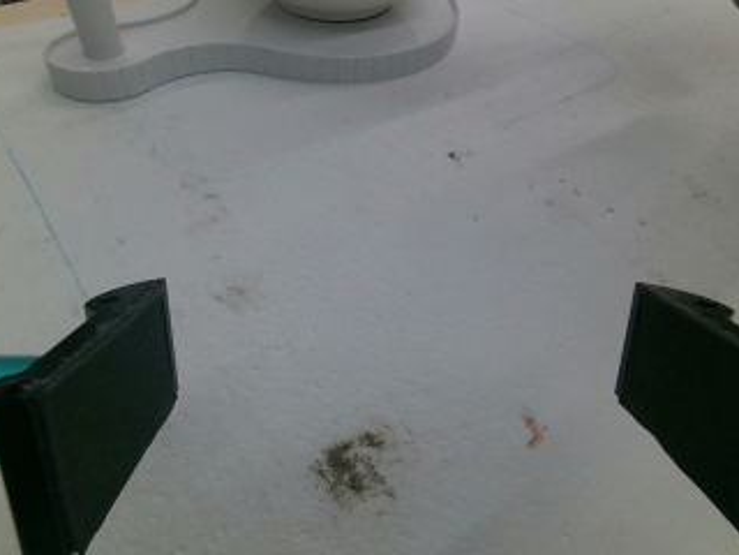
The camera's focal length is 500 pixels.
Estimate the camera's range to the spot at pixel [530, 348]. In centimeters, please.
Approx. 17.5 cm.
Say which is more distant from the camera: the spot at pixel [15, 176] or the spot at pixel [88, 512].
The spot at pixel [15, 176].
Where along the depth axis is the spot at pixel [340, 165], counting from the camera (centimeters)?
Approx. 23.5 cm.
